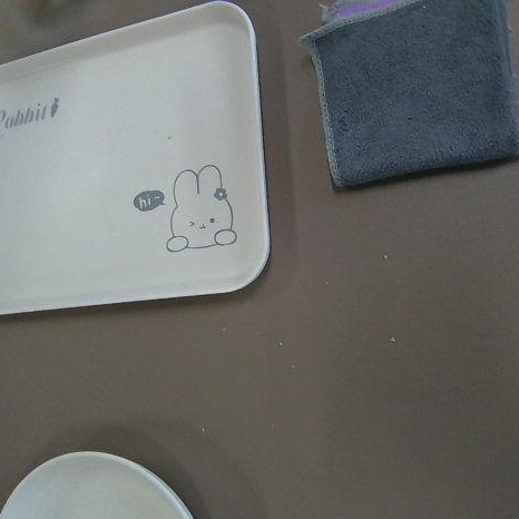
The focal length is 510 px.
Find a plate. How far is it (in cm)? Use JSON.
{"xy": [109, 184], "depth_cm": 42.3}
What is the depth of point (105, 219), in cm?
42.1
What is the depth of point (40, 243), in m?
0.441
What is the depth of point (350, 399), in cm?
34.8
